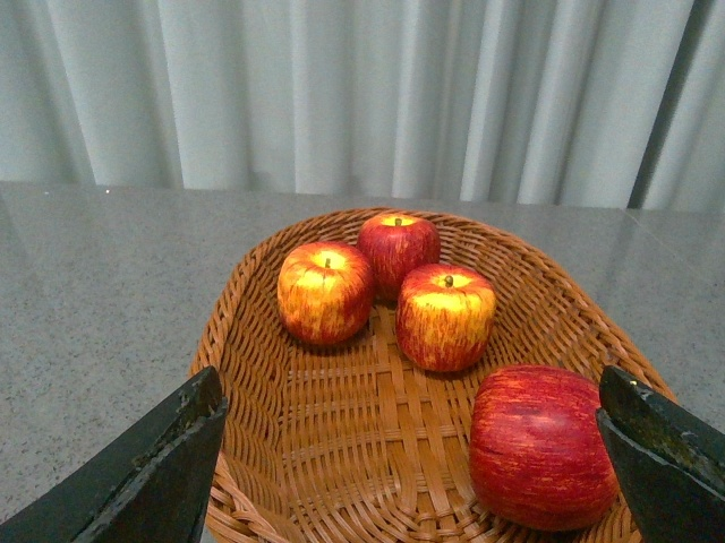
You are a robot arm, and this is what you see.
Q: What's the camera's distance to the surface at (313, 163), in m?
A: 0.632 m
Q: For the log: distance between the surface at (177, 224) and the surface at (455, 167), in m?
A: 0.387 m
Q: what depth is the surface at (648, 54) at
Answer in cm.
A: 55.2 cm
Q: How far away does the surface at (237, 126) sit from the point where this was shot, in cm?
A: 63.2 cm
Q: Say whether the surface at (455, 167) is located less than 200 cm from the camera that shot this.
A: yes
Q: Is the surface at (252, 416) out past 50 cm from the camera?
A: no
